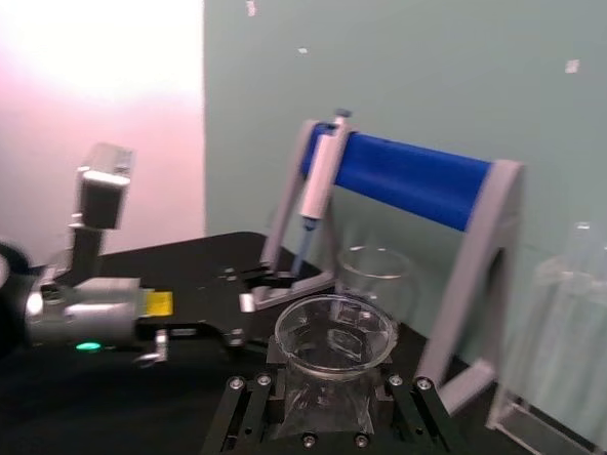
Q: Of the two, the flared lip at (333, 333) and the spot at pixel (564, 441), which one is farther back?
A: The spot at pixel (564, 441) lies farther out.
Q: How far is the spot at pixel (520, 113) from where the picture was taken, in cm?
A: Roughly 41.8 cm from the viewpoint.
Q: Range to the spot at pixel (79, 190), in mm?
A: Roughly 230 mm from the viewpoint.
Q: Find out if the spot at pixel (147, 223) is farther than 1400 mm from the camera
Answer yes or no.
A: no
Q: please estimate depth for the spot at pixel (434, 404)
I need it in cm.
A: 14.3 cm or so.
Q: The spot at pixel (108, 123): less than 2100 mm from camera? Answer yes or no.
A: yes
